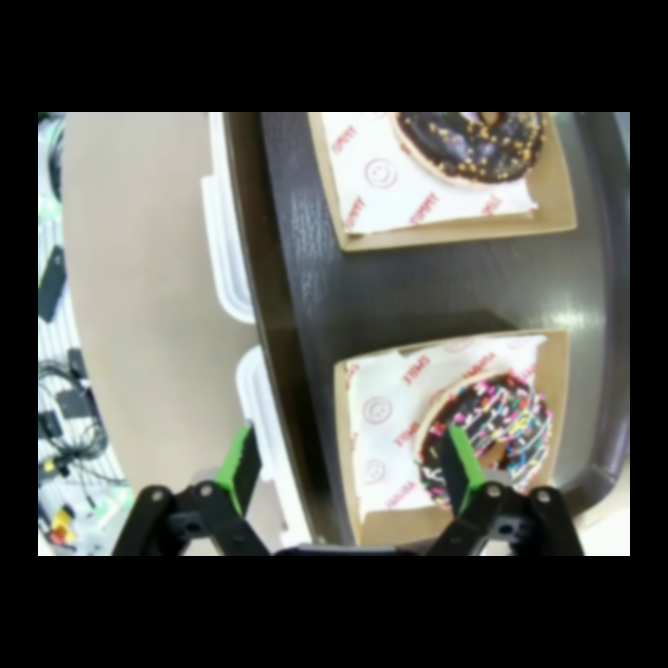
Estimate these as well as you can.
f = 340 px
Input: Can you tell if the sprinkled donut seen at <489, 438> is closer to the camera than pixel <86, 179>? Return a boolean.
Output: true
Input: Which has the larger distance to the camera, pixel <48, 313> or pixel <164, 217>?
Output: pixel <48, 313>
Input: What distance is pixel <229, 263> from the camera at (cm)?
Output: 36.6
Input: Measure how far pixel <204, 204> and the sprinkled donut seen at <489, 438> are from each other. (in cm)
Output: 35.8
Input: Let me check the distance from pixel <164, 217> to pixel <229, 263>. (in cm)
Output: 11.5
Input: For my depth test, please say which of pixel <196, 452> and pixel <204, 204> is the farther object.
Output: pixel <196, 452>
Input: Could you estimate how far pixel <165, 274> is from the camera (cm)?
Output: 37.9
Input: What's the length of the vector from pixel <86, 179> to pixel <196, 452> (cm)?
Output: 42.7
